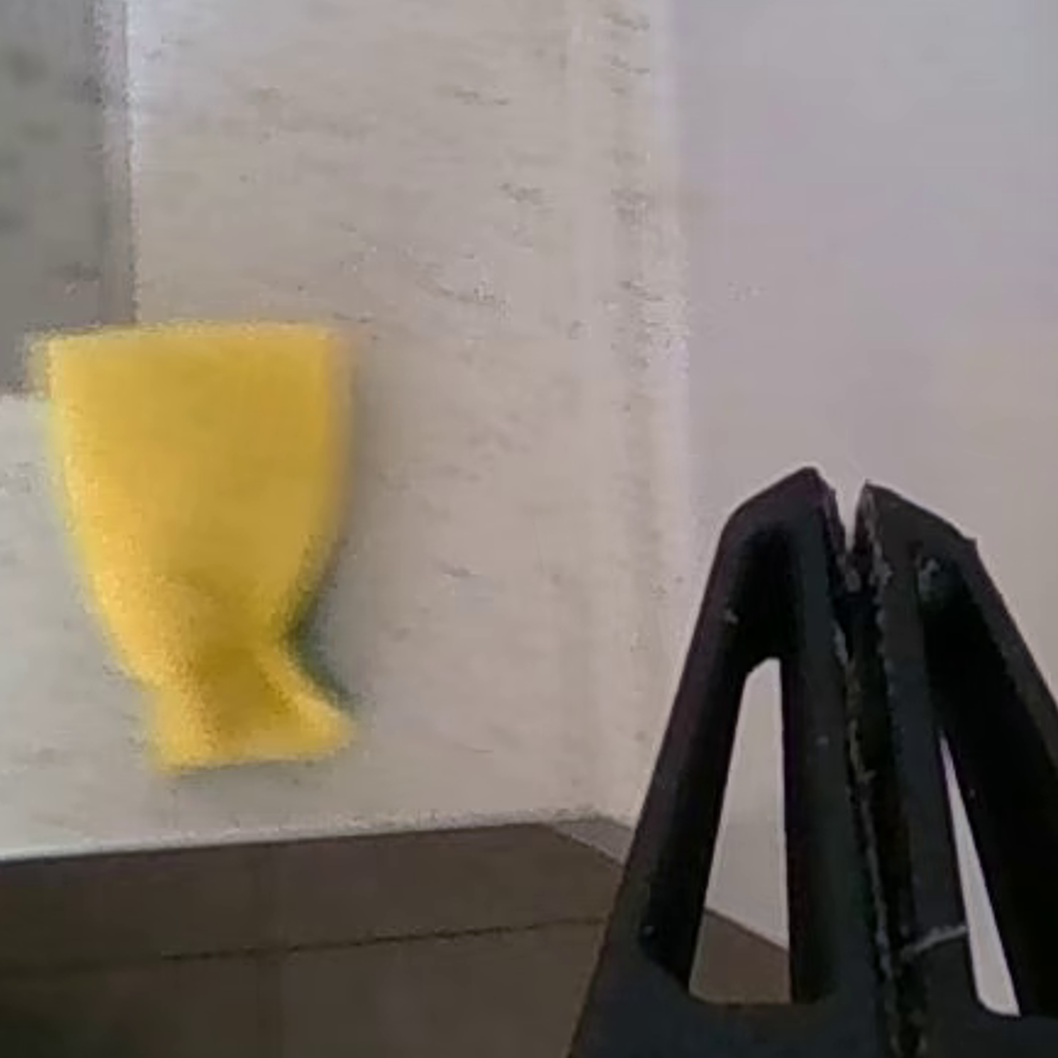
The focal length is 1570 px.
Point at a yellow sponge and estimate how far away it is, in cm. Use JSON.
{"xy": [194, 406], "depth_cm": 34.8}
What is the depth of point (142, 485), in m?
0.34
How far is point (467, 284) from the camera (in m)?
0.37
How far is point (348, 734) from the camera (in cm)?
34.5
